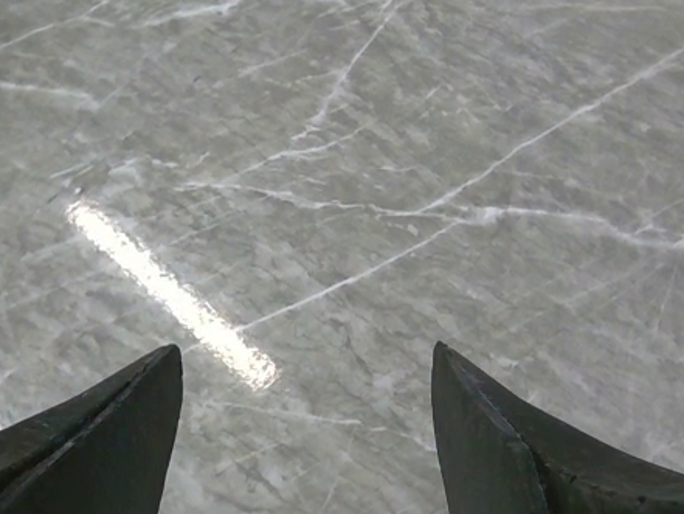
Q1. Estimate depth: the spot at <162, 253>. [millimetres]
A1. Close to 400 millimetres.

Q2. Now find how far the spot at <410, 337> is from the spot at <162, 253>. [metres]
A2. Just about 0.171 metres.

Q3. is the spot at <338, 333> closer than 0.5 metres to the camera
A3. yes

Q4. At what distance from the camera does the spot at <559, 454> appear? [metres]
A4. Close to 0.081 metres.

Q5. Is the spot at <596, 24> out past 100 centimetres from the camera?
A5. no

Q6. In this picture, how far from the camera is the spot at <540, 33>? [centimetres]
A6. Depth: 49.3 centimetres.

